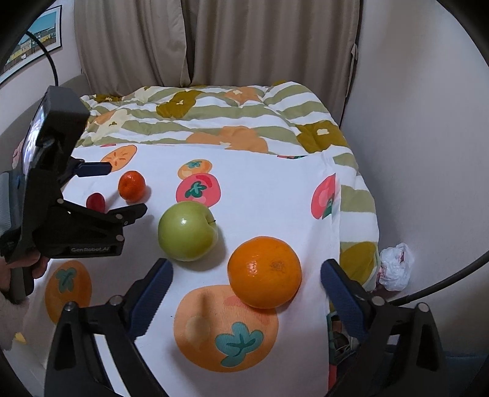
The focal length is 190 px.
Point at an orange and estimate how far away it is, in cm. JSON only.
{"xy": [263, 267], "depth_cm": 12.5}
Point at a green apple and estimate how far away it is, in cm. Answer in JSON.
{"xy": [187, 229], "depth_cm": 14.3}
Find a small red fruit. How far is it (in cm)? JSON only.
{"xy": [95, 202], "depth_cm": 18.8}
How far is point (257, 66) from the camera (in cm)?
95.0
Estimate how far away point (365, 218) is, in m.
0.389
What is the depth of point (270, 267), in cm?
12.5
